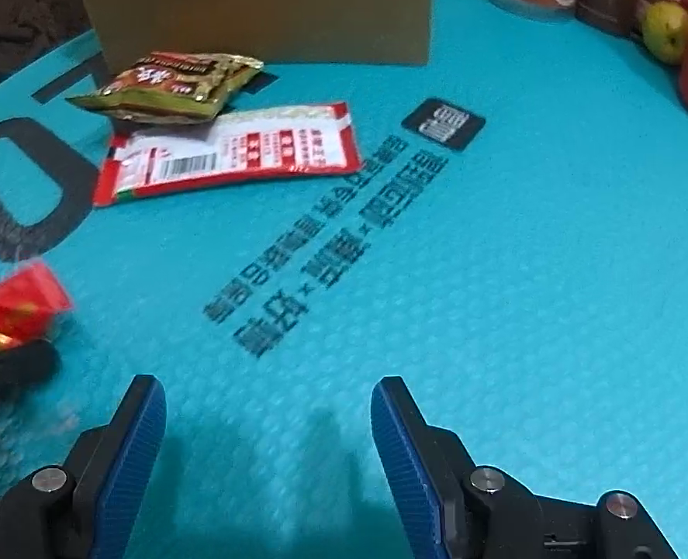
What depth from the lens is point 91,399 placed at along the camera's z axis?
16.4 centimetres

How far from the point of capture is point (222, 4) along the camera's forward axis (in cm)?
25.2

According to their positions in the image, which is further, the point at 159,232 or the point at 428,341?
the point at 159,232

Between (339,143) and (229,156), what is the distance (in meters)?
0.056

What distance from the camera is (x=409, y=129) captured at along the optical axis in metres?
0.250

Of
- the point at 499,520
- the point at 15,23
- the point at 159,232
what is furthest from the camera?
the point at 15,23

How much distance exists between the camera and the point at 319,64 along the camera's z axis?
29.1 centimetres

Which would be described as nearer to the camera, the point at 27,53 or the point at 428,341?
the point at 428,341

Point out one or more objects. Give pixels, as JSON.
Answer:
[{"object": "green fruit", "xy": [666, 32]}]

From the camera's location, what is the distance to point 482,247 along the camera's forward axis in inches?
8.04

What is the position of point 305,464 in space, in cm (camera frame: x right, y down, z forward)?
(-1.2, 6.3, 15.3)

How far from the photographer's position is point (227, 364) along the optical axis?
17.4 centimetres

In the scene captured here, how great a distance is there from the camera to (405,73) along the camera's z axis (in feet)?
0.929

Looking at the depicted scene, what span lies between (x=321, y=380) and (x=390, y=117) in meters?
0.156

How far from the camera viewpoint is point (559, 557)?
0.231ft

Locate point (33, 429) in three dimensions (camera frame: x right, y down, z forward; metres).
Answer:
(-0.121, 0.062, 0.155)

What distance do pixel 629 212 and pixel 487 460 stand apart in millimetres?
150

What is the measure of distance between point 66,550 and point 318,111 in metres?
0.239
